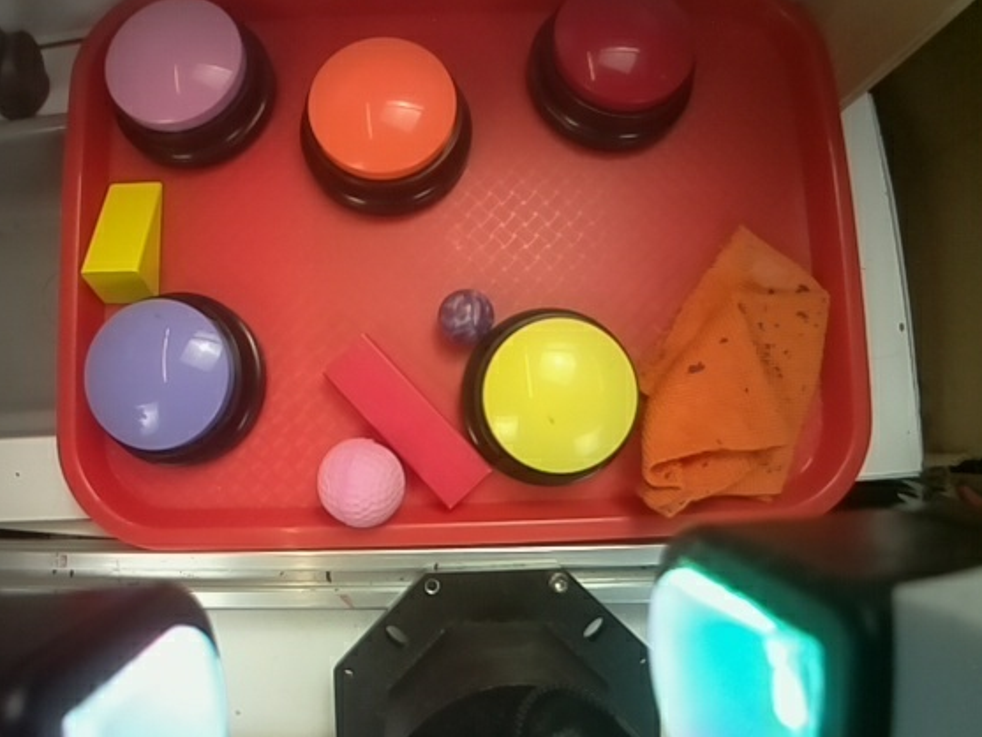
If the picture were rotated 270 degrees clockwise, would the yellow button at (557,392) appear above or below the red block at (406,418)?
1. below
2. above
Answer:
2. above
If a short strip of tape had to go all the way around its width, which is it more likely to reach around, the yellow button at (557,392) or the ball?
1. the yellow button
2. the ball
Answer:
2. the ball
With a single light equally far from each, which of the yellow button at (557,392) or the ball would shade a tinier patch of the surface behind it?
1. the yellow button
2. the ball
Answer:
2. the ball
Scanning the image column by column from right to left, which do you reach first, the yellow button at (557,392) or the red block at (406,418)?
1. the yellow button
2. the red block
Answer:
1. the yellow button
